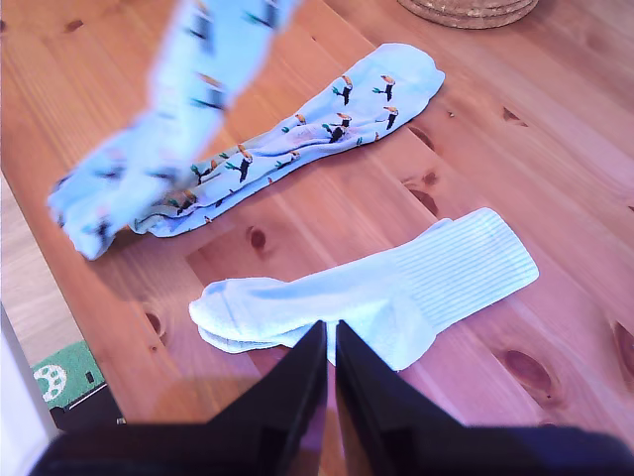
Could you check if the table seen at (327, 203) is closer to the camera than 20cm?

no

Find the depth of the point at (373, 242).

roughly 35.9cm

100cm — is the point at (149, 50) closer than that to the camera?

yes

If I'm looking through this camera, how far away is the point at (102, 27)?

roughly 47.8cm

